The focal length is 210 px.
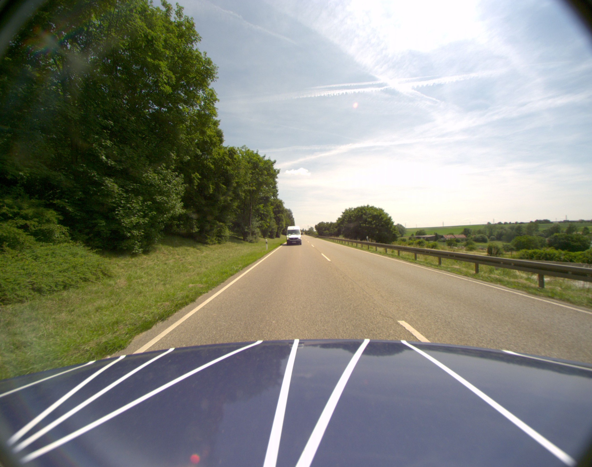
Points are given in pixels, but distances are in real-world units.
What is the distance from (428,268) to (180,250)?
1641 cm

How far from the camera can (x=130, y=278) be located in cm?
811

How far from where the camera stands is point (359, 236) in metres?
55.3

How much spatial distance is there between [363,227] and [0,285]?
1918 inches

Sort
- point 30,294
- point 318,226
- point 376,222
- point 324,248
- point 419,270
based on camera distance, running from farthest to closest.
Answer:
point 318,226, point 376,222, point 324,248, point 419,270, point 30,294

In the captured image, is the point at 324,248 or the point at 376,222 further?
the point at 376,222

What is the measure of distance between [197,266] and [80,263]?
5.00 m

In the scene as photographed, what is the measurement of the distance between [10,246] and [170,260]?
21.7 ft

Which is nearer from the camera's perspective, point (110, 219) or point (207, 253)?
point (110, 219)

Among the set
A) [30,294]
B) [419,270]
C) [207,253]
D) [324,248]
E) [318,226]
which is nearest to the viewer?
[30,294]

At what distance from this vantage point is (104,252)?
10.7 meters

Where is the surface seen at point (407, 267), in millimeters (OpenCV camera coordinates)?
(5377, 1546, 10145)

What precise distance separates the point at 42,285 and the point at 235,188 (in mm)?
19701

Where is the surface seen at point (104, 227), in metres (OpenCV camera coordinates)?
(-9.38, -0.39, 10.10)

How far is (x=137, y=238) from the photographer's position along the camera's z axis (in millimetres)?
11741

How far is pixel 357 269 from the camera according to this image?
9.46m

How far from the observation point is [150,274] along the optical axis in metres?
9.09

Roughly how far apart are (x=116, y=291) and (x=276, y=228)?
56.8m

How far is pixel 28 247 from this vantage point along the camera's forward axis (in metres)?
6.49

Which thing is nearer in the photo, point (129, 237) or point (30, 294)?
point (30, 294)

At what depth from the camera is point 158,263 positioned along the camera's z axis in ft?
37.4

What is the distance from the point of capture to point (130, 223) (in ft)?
34.3

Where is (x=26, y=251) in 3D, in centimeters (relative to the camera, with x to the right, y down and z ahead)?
(-869, 51, 667)
